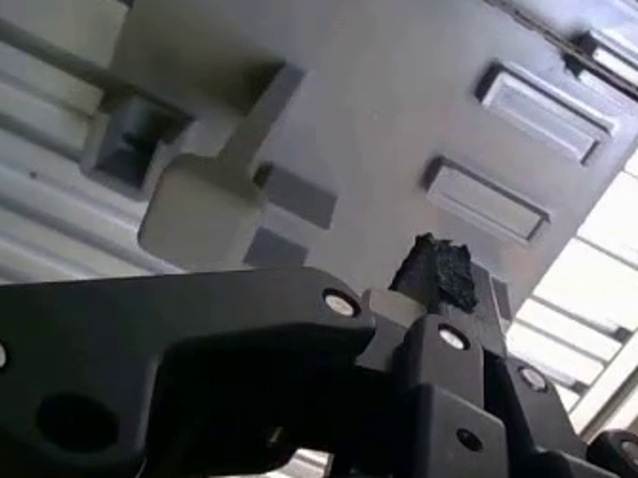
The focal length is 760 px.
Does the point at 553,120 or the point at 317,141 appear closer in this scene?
the point at 553,120

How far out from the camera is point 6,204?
1.269 feet

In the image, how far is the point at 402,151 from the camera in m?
0.34

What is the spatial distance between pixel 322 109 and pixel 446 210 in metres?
0.07

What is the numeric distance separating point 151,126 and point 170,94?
18 millimetres

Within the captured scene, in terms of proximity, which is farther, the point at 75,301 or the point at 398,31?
the point at 398,31

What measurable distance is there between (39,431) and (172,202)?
149 mm

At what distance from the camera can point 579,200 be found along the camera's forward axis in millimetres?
338

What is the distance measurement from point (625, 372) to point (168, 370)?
35.6 centimetres

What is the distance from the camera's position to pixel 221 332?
92mm

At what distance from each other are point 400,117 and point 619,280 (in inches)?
5.47

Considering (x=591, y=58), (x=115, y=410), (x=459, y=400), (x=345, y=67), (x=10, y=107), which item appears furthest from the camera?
(x=10, y=107)

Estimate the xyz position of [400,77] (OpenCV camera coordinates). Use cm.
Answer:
(3.6, -6.8, 32.6)

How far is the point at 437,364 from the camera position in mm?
107

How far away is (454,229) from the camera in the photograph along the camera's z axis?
0.35 metres

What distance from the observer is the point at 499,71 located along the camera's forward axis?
1.043ft

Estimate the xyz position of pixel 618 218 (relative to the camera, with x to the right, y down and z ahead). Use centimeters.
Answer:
(14.2, -1.1, 34.7)

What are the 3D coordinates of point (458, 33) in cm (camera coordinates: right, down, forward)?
(5.8, -8.4, 31.5)

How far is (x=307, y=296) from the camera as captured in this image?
109 mm

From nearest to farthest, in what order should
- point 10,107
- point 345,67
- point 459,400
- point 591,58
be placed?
point 459,400 → point 591,58 → point 345,67 → point 10,107

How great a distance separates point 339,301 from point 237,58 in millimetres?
239

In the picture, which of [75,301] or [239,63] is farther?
[239,63]

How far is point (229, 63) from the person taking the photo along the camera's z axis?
33.6 centimetres
